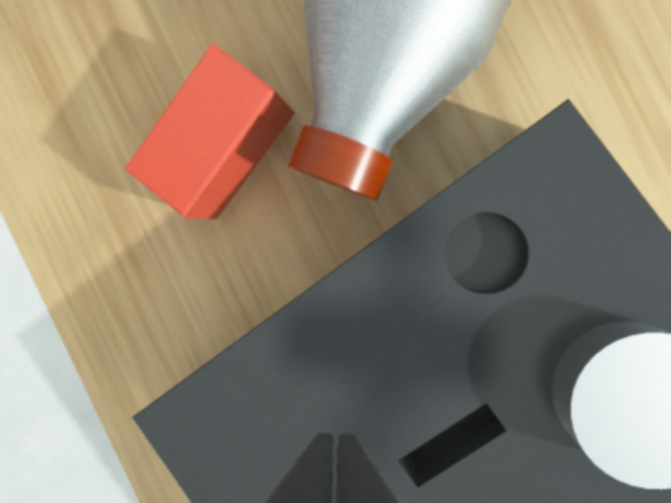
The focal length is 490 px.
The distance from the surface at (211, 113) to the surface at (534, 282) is 11.0 centimetres.
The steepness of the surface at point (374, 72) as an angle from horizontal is 28°.
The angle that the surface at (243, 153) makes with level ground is 90°.
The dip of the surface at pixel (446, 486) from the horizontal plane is 0°.
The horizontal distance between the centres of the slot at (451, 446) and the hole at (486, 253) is 5.6 centimetres.
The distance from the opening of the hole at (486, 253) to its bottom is 0.8 centimetres.
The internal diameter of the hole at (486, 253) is 2.3 centimetres.
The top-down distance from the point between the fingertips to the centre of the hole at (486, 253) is 5.2 centimetres.
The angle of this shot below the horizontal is 82°.
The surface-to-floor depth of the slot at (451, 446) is 1.3 centimetres.
